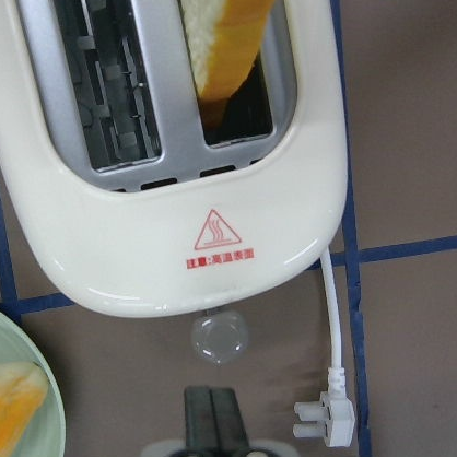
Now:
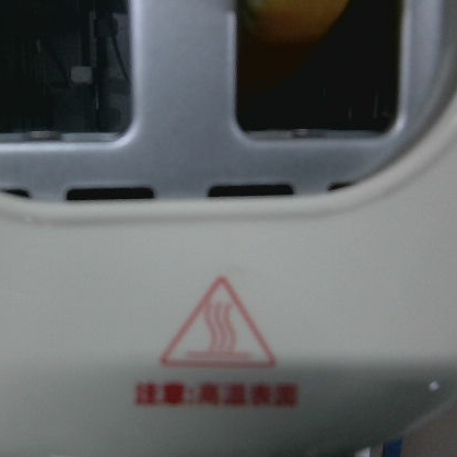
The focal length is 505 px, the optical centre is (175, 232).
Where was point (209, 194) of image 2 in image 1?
[200, 175]
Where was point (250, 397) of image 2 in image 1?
[234, 257]
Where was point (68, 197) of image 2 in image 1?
[142, 188]
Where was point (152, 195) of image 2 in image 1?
[176, 180]
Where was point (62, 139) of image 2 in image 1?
[133, 164]
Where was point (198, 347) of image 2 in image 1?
[208, 240]
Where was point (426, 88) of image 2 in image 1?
[282, 113]
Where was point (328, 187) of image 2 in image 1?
[250, 163]
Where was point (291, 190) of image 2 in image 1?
[234, 167]
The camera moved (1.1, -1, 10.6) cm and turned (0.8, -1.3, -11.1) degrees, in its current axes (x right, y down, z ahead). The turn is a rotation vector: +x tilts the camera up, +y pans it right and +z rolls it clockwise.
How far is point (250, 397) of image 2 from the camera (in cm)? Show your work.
Match in image 1: (234, 257)
Lens distortion: small
Without the rotation = (234, 257) rotated by (-0.8, 1.3, 11.1) degrees = (239, 276)
Shift in y = 276 - 397 = -121 px
Pixels from centre = 276 - 232 = 44 px
Depth = (focal length × move down - pixels from centre × move ahead) / shift = (505 × (-1) - 44 × 10.6) / (-121) = (-505 - 466.4) / (-121) = -971.4 / (-121) = 8.0 cm
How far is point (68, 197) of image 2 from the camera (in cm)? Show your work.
Match in image 1: (142, 188)
Lens distortion: small
Without the rotation = (142, 188) rotated by (-0.8, 1.3, 11.1) degrees = (162, 191)
Shift in x = 162 - 68 = 94 px
Pixels from centre = 162 - 175 = -13 px
Depth = (focal length × move right - pixels from centre × move ahead) / shift = (505 × 1.1 - (-13) × 10.6) / 94 = (555.5 - (-137.8)) / 94 = 693.3 / 94 = 7.4 cm
